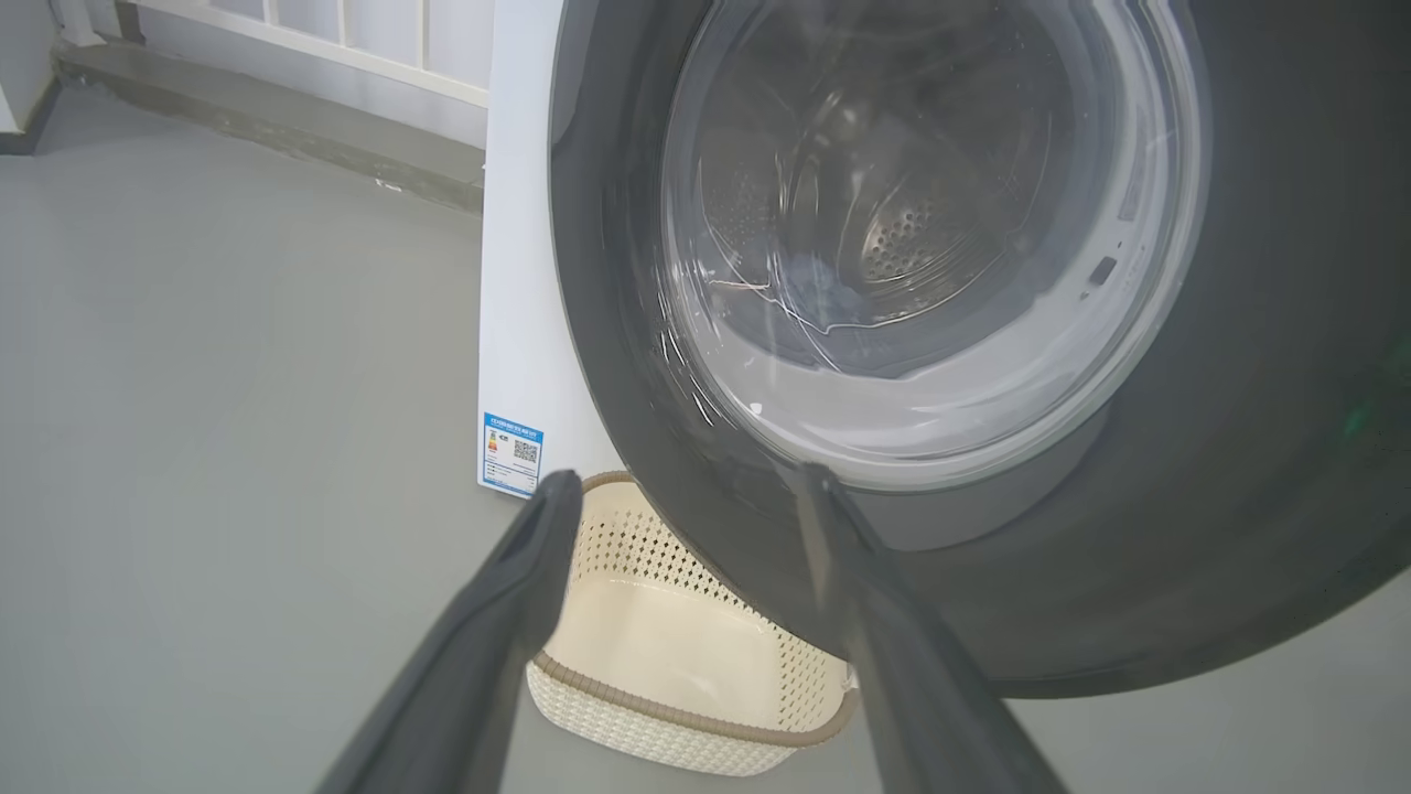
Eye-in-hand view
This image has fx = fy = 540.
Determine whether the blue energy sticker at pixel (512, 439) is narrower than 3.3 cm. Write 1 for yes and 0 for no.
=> 0
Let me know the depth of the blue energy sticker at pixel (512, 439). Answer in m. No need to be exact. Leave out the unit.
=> 0.57
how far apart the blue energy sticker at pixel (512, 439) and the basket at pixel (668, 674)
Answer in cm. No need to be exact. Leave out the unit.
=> 29
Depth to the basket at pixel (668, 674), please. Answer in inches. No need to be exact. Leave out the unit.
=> 21
